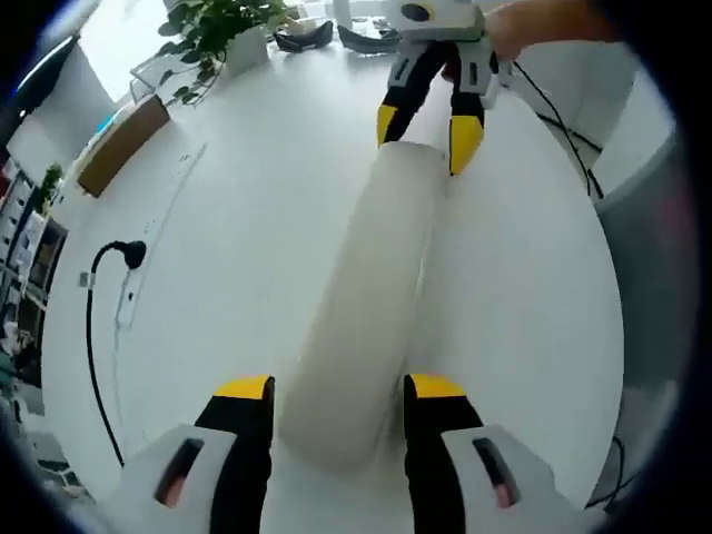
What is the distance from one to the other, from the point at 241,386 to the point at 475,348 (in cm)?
14.8

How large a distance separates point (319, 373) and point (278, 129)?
11.54 inches

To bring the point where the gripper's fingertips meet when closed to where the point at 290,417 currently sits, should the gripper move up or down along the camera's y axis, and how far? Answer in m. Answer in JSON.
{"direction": "down", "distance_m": 0.025}

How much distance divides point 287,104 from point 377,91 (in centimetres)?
14.2

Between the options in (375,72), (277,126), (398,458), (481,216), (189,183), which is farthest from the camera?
(375,72)

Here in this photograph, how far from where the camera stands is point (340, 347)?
0.364ft

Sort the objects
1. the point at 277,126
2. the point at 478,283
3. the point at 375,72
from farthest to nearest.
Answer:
the point at 375,72 → the point at 277,126 → the point at 478,283

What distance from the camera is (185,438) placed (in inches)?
1.81

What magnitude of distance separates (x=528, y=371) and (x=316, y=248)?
198mm

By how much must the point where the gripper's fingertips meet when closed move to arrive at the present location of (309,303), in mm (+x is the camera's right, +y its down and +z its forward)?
(-25, -26, 44)

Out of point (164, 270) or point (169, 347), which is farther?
point (164, 270)

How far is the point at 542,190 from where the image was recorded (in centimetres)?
19.1

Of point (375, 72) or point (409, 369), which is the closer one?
point (409, 369)

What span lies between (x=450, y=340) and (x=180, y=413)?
23.0 centimetres

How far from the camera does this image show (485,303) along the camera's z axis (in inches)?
6.05

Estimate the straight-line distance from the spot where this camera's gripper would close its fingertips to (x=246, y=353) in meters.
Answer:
0.081

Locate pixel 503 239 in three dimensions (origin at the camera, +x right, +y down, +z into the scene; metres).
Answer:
(0.136, -0.026, 0.172)

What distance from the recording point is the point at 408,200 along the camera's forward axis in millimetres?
148

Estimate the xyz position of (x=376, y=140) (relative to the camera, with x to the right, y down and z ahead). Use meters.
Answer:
(0.032, -0.142, 0.233)

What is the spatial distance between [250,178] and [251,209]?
4.7 centimetres

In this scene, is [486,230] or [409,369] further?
[486,230]

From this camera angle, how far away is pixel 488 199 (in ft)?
0.622

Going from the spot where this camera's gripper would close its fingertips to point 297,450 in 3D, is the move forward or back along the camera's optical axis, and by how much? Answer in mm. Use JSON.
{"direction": "back", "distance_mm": 32}

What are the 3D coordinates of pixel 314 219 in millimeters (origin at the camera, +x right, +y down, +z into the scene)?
(-29, -42, 196)

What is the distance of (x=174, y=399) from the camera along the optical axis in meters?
0.142

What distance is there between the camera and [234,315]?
0.169 metres

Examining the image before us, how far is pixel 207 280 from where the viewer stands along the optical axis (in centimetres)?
18.4
